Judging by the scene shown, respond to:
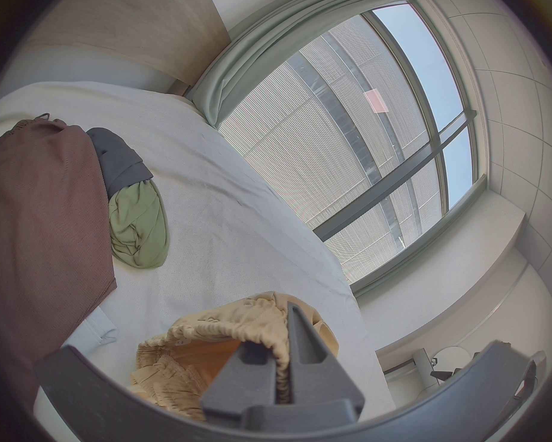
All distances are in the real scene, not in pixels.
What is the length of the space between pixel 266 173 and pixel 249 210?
2.414ft

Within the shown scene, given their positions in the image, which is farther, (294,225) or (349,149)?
(349,149)

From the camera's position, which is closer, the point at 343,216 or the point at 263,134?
the point at 263,134

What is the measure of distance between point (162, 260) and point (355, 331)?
3.037 feet

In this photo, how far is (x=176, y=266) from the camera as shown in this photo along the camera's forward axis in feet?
0.73

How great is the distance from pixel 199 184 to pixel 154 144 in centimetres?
16.8

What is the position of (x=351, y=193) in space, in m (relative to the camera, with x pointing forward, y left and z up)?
(1.381, -0.725, 0.264)

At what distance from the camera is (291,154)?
3.793 ft

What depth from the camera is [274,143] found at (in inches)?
43.44

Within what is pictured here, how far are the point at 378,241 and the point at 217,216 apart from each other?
1.81 meters

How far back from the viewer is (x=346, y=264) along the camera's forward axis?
1.72 metres

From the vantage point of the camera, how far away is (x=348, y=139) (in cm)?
111.7

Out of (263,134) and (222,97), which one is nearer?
(222,97)

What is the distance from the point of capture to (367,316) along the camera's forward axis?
1.53m

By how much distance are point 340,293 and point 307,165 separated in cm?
98.2

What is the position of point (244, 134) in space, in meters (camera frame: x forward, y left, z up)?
(1.038, 0.230, 0.631)

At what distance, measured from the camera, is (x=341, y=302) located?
0.77m

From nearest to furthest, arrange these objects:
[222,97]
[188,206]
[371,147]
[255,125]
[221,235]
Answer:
1. [188,206]
2. [221,235]
3. [222,97]
4. [255,125]
5. [371,147]

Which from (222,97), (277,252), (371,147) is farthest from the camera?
(371,147)

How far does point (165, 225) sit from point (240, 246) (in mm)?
200

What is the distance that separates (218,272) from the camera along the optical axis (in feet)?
0.94

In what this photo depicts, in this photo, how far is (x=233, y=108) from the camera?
86.4 centimetres

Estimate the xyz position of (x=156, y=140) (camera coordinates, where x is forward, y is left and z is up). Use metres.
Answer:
(0.334, 0.329, 0.221)
